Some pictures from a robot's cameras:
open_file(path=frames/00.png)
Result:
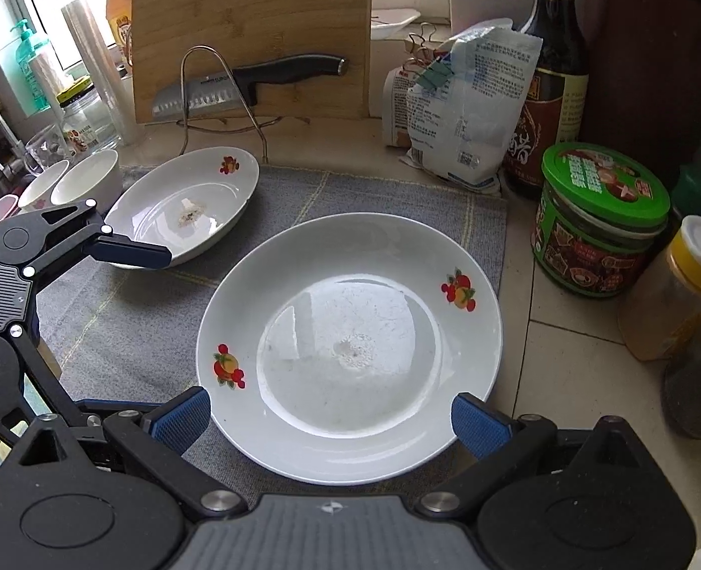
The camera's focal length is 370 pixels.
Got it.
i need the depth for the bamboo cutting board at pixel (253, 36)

0.325 m

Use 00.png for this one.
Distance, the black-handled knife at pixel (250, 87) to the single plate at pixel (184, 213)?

0.150 m

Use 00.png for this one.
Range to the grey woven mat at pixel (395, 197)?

0.328 m

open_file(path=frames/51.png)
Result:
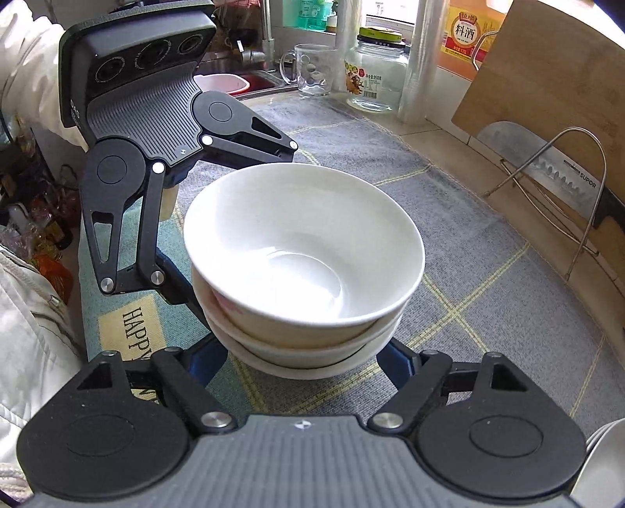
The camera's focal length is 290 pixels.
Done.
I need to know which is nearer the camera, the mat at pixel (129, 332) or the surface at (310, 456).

the surface at (310, 456)

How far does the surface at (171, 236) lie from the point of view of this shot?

0.238 m

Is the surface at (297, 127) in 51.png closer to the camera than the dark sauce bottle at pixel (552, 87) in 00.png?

no

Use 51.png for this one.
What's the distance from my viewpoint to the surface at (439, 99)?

0.391 m

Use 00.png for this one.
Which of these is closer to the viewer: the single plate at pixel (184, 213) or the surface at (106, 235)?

the surface at (106, 235)

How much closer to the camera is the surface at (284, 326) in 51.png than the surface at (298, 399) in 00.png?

0.128 m

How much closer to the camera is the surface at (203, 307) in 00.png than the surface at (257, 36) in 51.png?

0.471 m

